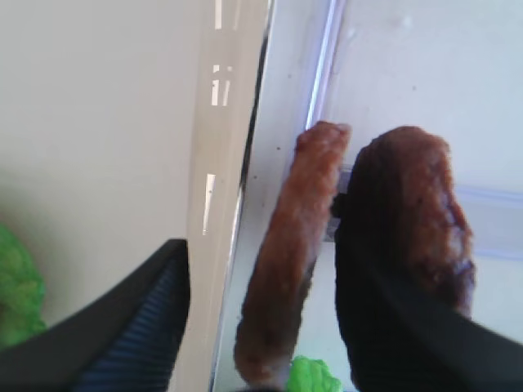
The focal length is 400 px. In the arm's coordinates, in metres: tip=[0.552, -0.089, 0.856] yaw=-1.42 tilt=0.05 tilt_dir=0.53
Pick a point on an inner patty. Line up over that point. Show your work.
Inner patty: at (286, 261)
Spot straight below the gripper: (262, 264)
Gap right in the image ~ 0.006 m
Gap up in the image ~ 0.013 m
Image right, in the arm's axes = (cos(yaw), sin(yaw)) = (cos(-1.42), sin(-1.42)) = (0.150, -0.989)
Image up, in the arm's axes = (-sin(yaw), cos(yaw)) = (0.989, 0.150)
Move = gap right * image right + gap up * image up = 0.006 * (0.150, -0.989) + 0.013 * (0.989, 0.150) = (0.014, -0.004) m
Goal = tip + move = (0.552, -0.089) + (0.014, -0.004) = (0.566, -0.093) m
Length of the move = sqrt(0.014**2 + (-0.004)**2) = 0.015 m
Lined up before the move (within 0.02 m)? 0.015 < 0.02, so yes
